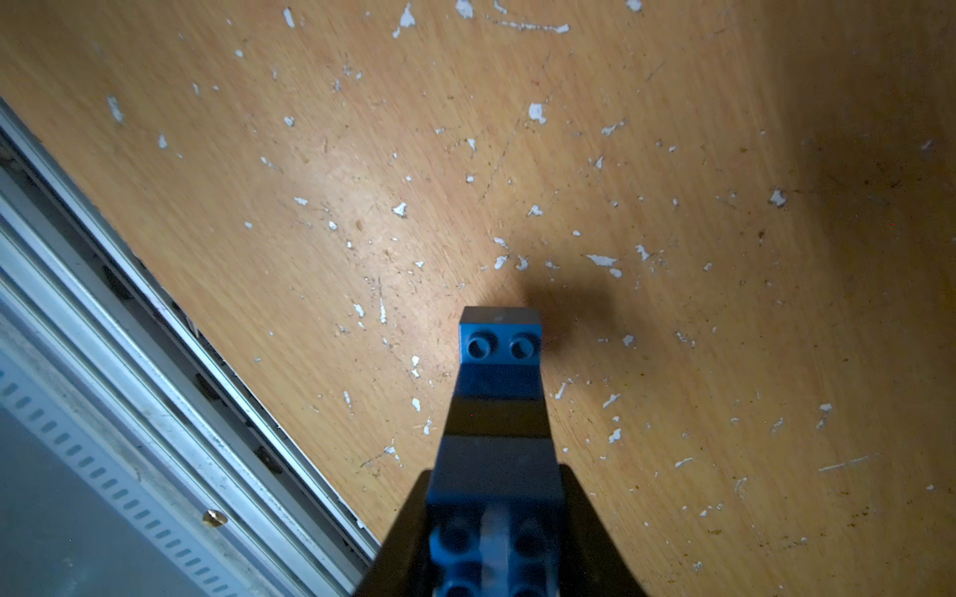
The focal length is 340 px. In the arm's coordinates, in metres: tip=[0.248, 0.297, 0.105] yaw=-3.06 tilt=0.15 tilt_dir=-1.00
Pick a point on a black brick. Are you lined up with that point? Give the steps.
Black brick: pixel (497, 465)
Where the gripper would land: (486, 487)
Error right in the picture ~ 0.003 m
Error up in the picture ~ 0.015 m
Picture right, in the arm's axes = (cos(yaw), sin(yaw)) = (cos(-3.06), sin(-3.06)) = (-0.997, -0.082)
Picture up, in the arm's axes = (-sin(yaw), cos(yaw)) = (0.082, -0.997)
Move = error right * picture right + error up * picture up = 0.003 * (-0.997, -0.082) + 0.015 * (0.082, -0.997) = (-0.002, -0.015) m
New position = tip + move = (0.248, 0.297) + (-0.002, -0.015) = (0.246, 0.282) m
Distance to move = sqrt((-0.002)**2 + (-0.015)**2) = 0.015 m
Lined up (within 0.02 m)? 0.015 < 0.02, so yes
